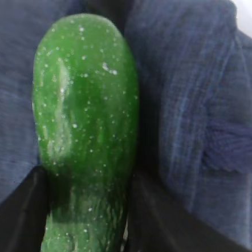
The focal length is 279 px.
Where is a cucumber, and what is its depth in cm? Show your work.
Location: (85, 131)
Edge pixels: (39, 143), (136, 143)
Span in pixels = 136 - 39 = 97 px
Real span ~ 3.7 cm
Depth = focal length * real span / span in pixels = 279 * 3.7 / 97 = 10.6 cm
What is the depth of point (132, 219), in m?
0.106
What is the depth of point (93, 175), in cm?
10.1
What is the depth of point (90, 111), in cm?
9.5
